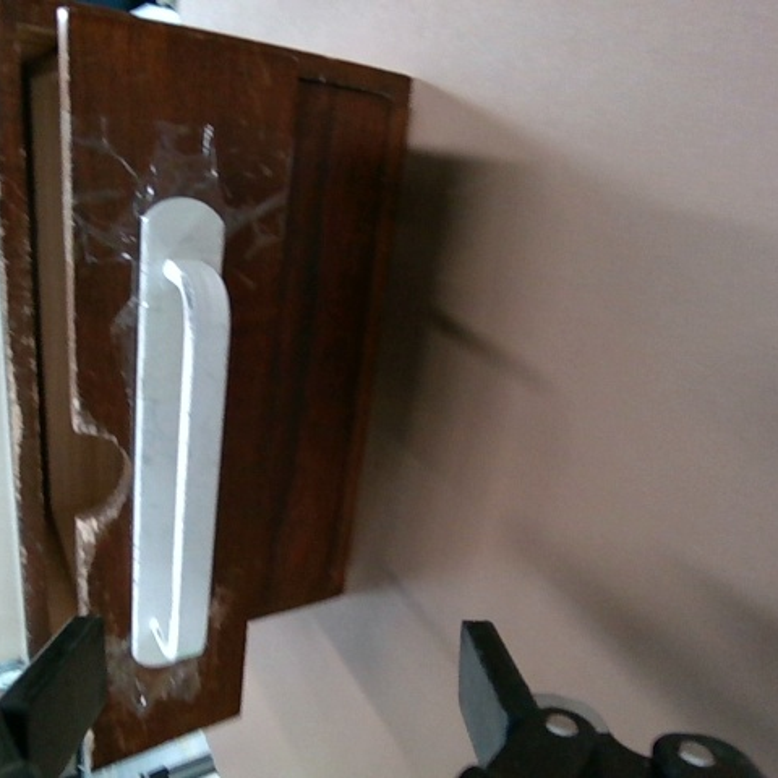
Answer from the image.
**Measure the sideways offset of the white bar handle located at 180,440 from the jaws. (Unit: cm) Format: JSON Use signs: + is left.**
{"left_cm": 3.9}

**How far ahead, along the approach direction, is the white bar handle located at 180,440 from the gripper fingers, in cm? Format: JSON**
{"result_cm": 7.1}

